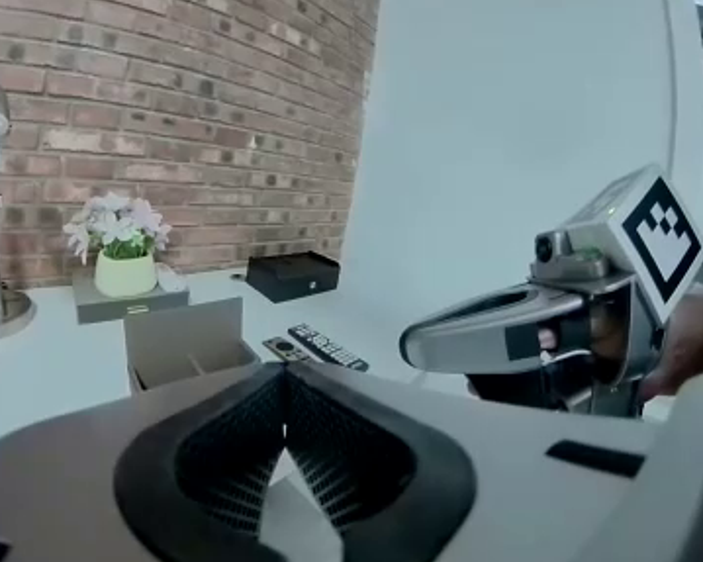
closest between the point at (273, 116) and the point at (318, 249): the point at (273, 116)
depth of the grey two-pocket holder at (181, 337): 32.3 cm
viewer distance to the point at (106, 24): 33.3 cm
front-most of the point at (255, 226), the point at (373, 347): the point at (373, 347)
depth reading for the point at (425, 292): 112.9 cm
